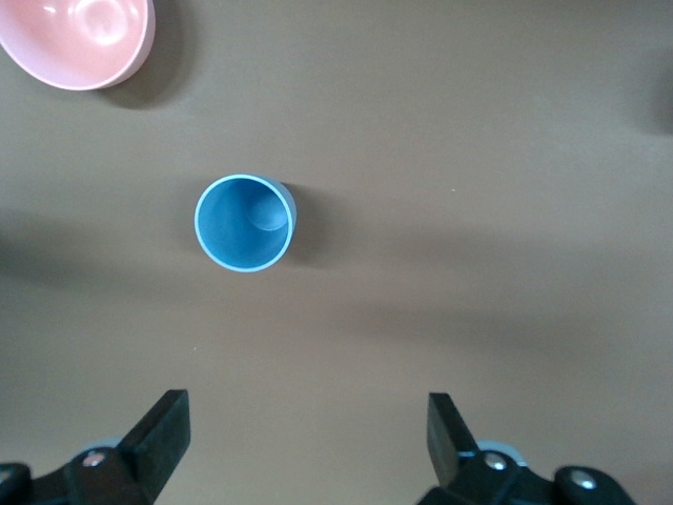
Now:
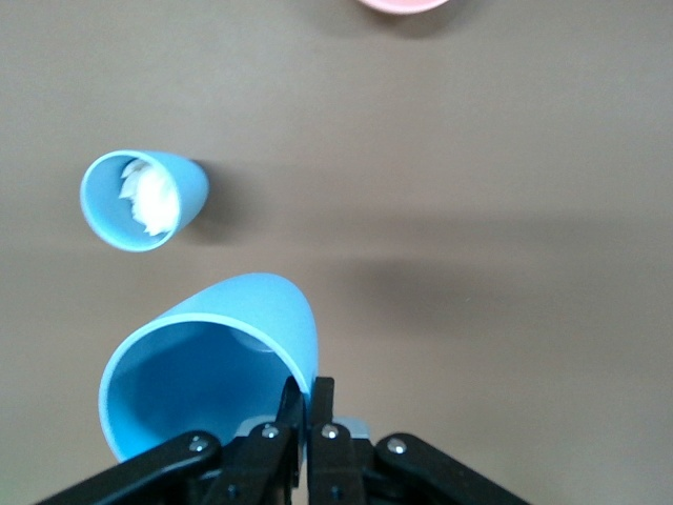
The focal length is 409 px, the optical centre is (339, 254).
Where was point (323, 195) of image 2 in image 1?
[53, 241]
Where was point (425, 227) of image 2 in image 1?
[149, 279]
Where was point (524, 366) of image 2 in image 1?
[254, 417]
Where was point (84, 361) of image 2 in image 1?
out of view
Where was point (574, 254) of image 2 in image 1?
[290, 315]
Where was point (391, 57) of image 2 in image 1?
[106, 123]
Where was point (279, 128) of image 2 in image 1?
[8, 177]
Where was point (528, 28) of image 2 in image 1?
[227, 109]
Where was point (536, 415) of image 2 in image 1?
[272, 464]
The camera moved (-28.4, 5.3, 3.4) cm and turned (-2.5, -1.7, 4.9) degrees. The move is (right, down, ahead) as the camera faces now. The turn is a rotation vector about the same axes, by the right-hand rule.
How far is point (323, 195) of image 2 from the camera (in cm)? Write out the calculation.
Same point in image 1: (53, 241)
Lens distortion: small
Without the rotation = (53, 241) rotated by (2.5, 1.7, -4.9) degrees = (70, 247)
Shift in x = 70 - 323 = -253 px
Pixels from centre = 70 - 339 = -269 px
Depth = (focal length * move right - pixels from centre * move ahead) / shift = (409 * (-28.4) - (-269) * 3.4) / (-253) = (-11615.6 - (-914.6)) / (-253) = -10701 / (-253) = 42.3 cm
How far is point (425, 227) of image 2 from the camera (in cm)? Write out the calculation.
Same point in image 1: (149, 279)
Lens distortion: small
Without the rotation = (149, 279) rotated by (2.5, 1.7, -4.9) degrees = (166, 276)
Shift in x = 166 - 425 = -259 px
Pixels from centre = 166 - 339 = -173 px
Depth = (focal length * move right - pixels from centre * move ahead) / shift = (409 * (-28.4) - (-173) * 3.4) / (-259) = (-11615.6 - (-588.2)) / (-259) = -11027.4 / (-259) = 42.6 cm
